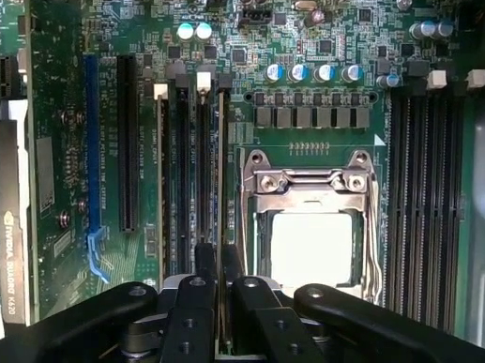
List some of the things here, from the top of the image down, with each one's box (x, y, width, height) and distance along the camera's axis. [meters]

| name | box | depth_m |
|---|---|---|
| blue silver capacitor | [432, 20, 22, 20] | 0.186 |
| blue silver capacitor | [409, 21, 27, 19] | 0.186 |
| black RAM slot | [117, 55, 22, 178] | 0.190 |
| blue expansion slot | [83, 55, 27, 228] | 0.190 |
| blue silver capacitor | [287, 64, 22, 19] | 0.186 |
| blue silver capacitor | [265, 64, 19, 19] | 0.185 |
| blue silver capacitor | [341, 65, 22, 18] | 0.186 |
| blue silver capacitor | [313, 65, 22, 18] | 0.186 |
| blue silver capacitor | [376, 74, 25, 15] | 0.186 |
| black RAM slot | [175, 87, 16, 187] | 0.188 |
| black expansion slot | [386, 91, 78, 241] | 0.199 |
| black RAM slot | [196, 94, 16, 148] | 0.192 |
| black RAM slot | [159, 99, 15, 179] | 0.189 |

